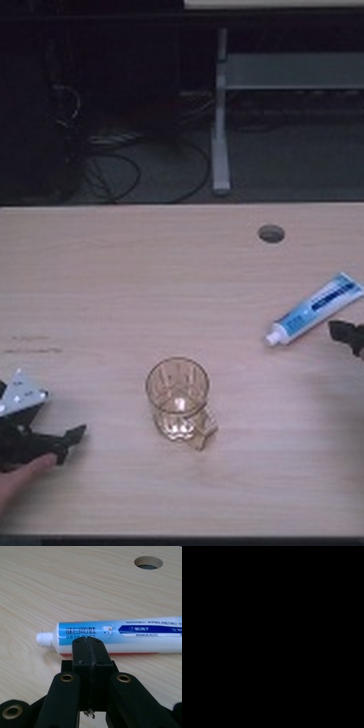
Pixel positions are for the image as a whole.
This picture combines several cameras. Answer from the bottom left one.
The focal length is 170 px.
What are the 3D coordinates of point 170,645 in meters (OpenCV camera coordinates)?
(0.083, 0.009, 0.190)

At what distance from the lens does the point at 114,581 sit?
28.8 cm

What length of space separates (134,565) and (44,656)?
0.232 meters

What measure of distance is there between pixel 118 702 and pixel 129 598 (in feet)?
0.717

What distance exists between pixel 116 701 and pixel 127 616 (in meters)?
0.186

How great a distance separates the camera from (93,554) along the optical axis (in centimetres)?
34.5

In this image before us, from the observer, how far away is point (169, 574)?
294 mm

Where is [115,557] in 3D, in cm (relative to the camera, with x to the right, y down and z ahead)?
(4.6, -15.4, 33.6)

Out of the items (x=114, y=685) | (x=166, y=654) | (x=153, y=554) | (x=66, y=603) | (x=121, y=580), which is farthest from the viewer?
(x=153, y=554)

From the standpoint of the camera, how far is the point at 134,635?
185mm

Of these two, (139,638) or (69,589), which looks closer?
(139,638)

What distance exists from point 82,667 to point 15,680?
13.5 centimetres

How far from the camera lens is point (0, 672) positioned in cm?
18.7

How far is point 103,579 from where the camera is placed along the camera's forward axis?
29.3 cm

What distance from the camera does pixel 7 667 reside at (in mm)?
190

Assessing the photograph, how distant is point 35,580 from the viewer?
298mm

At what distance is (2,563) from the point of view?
0.343m

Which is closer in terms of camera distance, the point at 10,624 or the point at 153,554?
the point at 10,624

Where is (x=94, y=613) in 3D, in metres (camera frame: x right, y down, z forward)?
(0.004, -0.034, 0.244)

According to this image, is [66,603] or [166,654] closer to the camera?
[166,654]

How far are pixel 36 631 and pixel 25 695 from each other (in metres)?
0.087

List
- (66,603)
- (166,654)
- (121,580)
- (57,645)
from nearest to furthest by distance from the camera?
(57,645), (166,654), (66,603), (121,580)

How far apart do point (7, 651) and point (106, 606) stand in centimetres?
15.2
